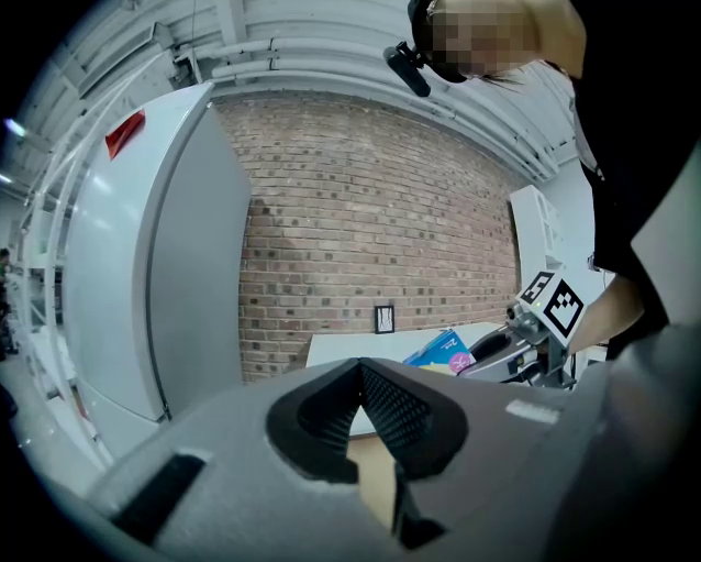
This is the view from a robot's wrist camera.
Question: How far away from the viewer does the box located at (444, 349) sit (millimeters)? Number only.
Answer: 197

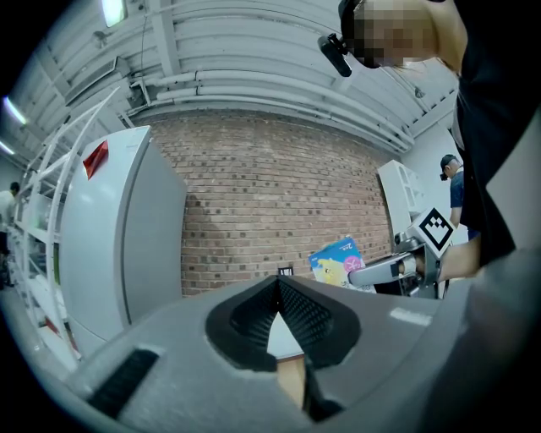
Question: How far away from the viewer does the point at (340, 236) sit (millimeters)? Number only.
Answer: 1070

